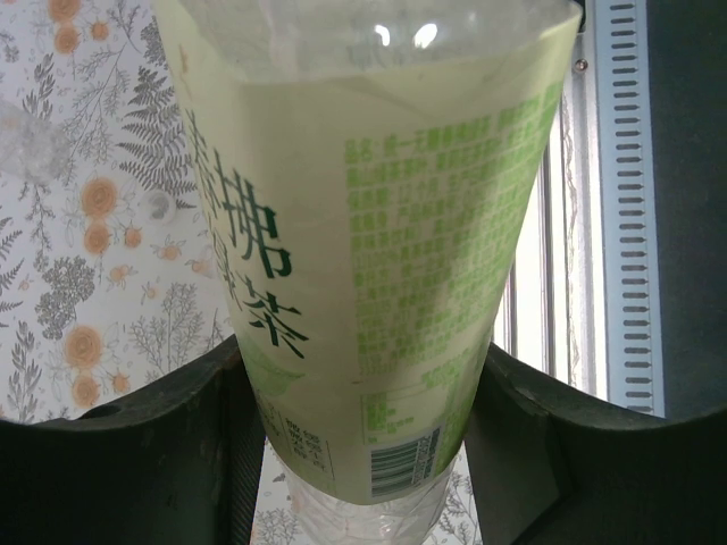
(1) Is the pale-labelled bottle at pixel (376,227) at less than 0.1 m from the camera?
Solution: yes
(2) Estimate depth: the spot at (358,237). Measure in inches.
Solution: The depth is 2.2 in.
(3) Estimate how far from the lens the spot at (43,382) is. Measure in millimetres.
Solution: It's 432 mm away.
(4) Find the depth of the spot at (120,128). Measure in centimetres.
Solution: The spot at (120,128) sits about 44.0 cm away.
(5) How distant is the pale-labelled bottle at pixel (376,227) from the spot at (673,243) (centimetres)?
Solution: Roughly 38.8 cm.
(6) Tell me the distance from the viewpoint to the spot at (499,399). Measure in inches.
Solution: Looks like 3.7 in.
